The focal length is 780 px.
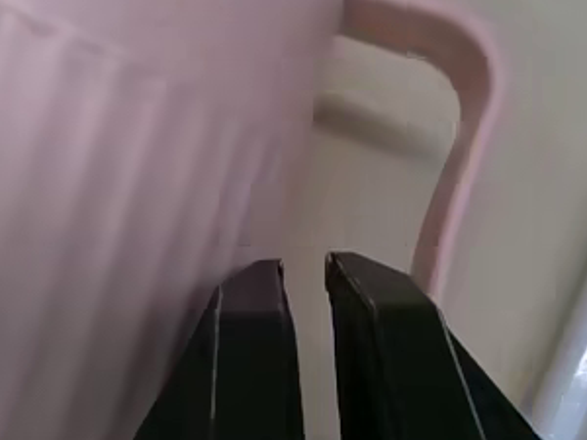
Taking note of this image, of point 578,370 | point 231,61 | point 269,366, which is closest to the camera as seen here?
point 269,366

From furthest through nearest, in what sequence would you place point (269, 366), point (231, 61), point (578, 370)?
point (578, 370)
point (231, 61)
point (269, 366)

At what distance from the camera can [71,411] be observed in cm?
8.4

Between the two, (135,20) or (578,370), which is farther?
(578,370)

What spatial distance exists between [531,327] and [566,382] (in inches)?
0.49

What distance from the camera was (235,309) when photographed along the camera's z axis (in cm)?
7.9

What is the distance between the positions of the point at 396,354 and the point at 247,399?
1.4 centimetres

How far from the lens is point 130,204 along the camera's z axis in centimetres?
8.6

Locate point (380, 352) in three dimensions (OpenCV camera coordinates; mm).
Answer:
(8, 12, 71)

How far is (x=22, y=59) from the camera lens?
82 mm

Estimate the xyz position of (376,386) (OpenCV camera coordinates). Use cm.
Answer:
(0.7, 1.5, 6.9)

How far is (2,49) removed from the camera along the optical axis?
3.21 inches

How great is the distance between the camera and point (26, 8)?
0.273 feet

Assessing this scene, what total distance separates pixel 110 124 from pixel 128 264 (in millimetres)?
16

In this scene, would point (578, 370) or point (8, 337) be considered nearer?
point (8, 337)

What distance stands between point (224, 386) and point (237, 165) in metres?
0.04

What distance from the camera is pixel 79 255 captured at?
83 millimetres

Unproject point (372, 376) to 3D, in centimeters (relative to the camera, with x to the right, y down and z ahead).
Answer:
(0.7, 1.4, 7.0)

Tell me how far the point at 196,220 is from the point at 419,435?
40 mm

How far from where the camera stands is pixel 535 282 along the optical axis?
15.9 cm

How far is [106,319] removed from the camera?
0.279ft

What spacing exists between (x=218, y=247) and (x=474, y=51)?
5.6cm
